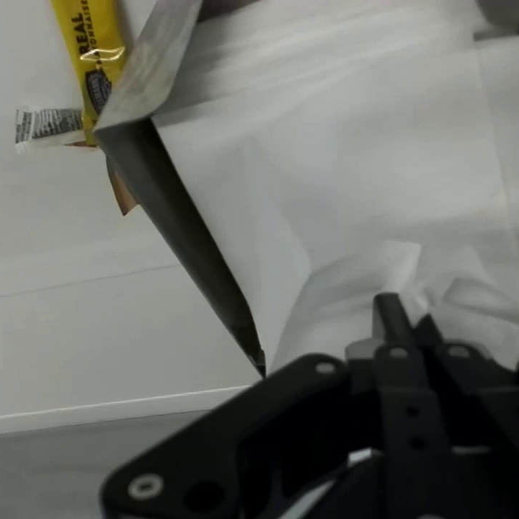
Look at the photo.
Tip to tip, the small whitish packet at (47, 127) measures about 3.3 cm.
